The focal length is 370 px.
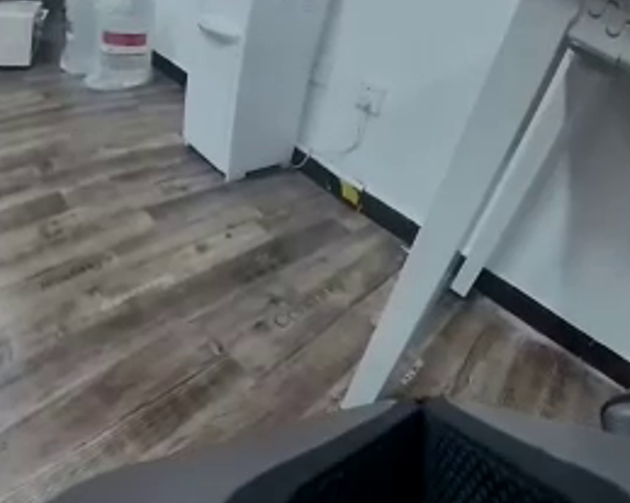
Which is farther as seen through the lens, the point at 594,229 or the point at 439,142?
the point at 439,142

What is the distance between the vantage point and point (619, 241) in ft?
2.21

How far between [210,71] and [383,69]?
520mm

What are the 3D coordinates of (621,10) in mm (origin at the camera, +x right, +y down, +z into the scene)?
(224, -190, 181)

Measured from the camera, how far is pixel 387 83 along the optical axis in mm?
974

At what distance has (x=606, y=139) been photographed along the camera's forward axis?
0.62 m

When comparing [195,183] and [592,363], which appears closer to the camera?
[592,363]

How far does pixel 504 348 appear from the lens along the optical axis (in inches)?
33.60

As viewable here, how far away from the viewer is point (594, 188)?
26.63 inches

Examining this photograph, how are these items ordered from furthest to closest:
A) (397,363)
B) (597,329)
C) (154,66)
(154,66), (597,329), (397,363)

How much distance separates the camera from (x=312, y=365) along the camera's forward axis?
0.76 m

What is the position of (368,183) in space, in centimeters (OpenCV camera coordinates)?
(16.6, -21.9, 115.8)

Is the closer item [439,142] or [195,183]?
[439,142]

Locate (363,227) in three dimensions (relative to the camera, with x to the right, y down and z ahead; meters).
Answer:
(0.151, -0.077, 1.158)

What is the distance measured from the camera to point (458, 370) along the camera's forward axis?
787 mm

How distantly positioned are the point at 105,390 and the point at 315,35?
1052 mm

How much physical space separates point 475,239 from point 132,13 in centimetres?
169.2

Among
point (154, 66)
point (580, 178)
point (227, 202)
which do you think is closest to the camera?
point (580, 178)

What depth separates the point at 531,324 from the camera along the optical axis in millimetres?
918

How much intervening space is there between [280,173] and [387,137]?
0.43 m

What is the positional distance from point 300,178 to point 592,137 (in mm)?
948

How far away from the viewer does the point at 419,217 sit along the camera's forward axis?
3.505 feet

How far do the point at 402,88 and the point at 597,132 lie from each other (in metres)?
0.54
